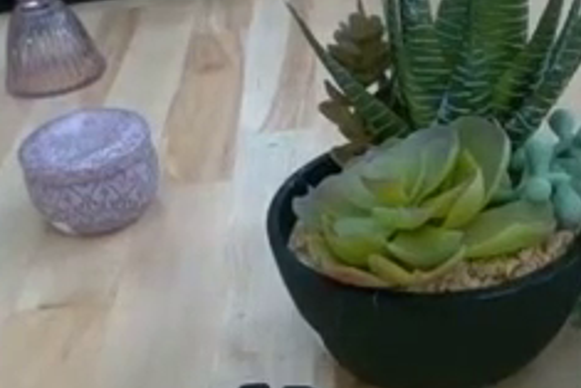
[request] Before the grasp: does the plant located at 399,218 fit within a 14 cm grip aperture?
(A) No
(B) Yes
[reply] (B) Yes
[request] How far does the potted succulent lie from the point of view of this shot?
(A) 15.2 cm
(B) 21.6 cm
[reply] (B) 21.6 cm
[request] how far is the plant located at 399,218 from the potted succulent located at 458,238 in real life
(A) 2.9 cm
(B) 1.7 cm
[reply] (B) 1.7 cm
[request] So how far away from us is the plant located at 399,218 in this picture?
(A) 70.4 cm
(B) 22.1 cm
(C) 39.4 cm
(D) 12.4 cm
[reply] (B) 22.1 cm
